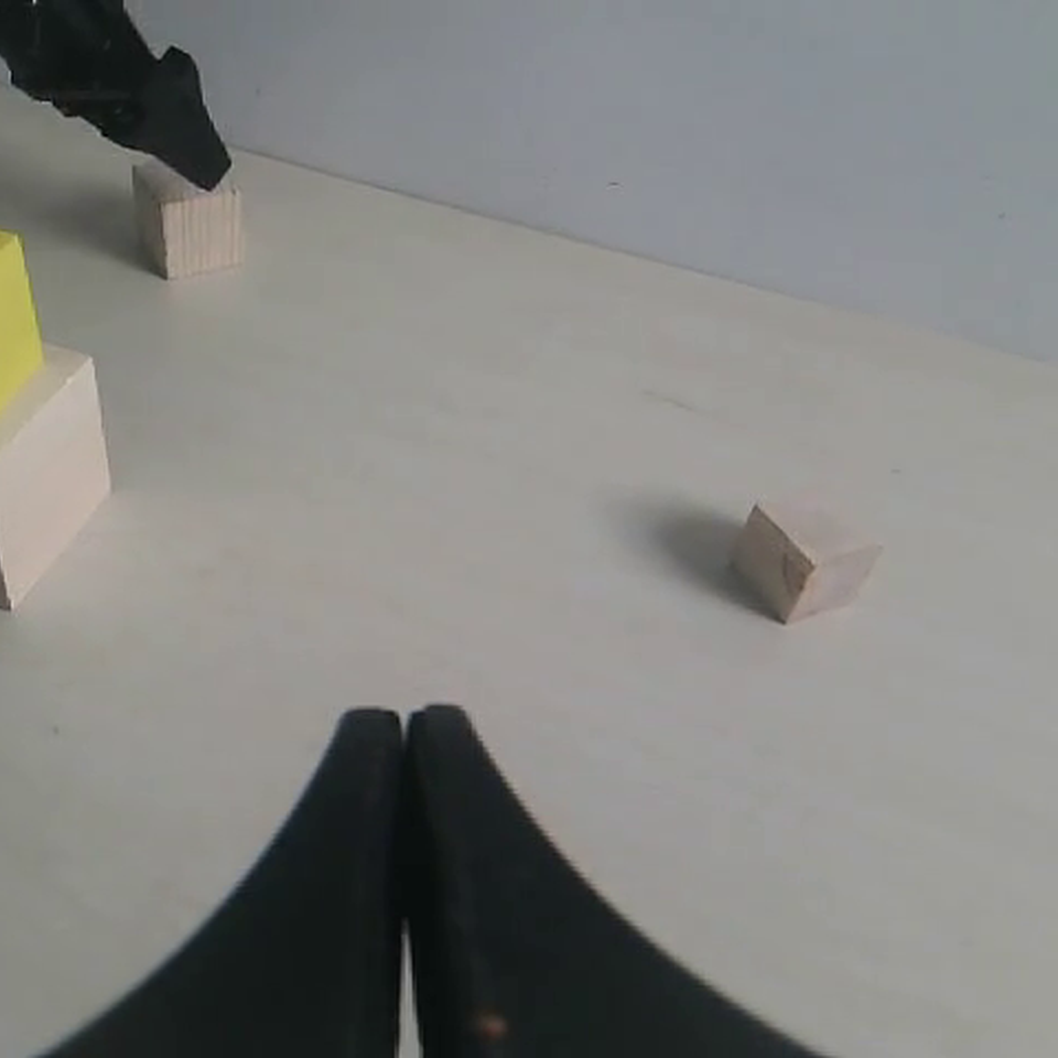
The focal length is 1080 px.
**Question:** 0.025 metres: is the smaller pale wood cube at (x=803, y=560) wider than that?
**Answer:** Yep

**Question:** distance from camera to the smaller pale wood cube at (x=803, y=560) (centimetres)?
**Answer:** 46.1

